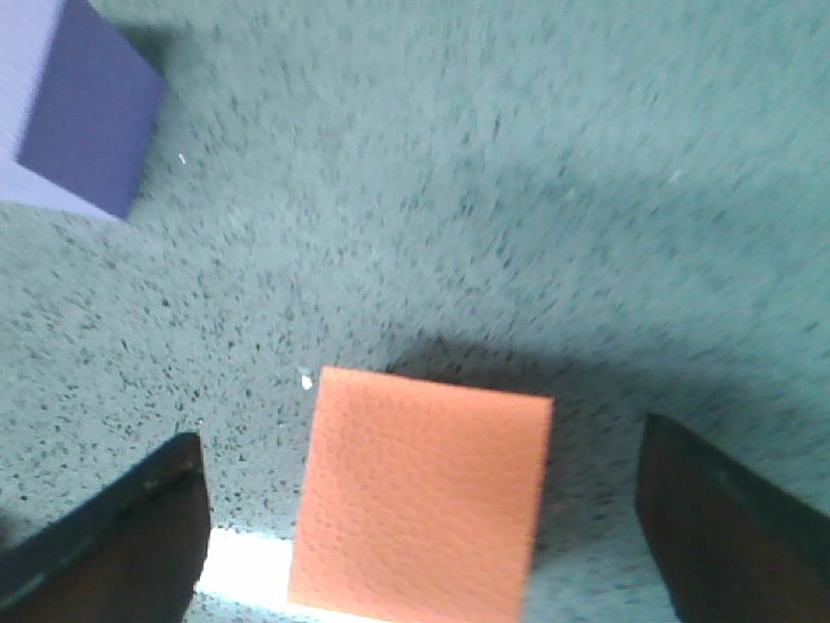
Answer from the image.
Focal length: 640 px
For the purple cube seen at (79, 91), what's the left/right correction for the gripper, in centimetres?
About 11.2cm to the left, I think.
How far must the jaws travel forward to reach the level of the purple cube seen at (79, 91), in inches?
4.8in from the fingertips.
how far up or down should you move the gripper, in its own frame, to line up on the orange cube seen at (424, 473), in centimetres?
It's 3.0cm down.
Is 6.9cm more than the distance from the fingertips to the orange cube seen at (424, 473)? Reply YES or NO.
YES
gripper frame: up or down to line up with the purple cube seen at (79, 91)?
It's up in the gripper's frame.
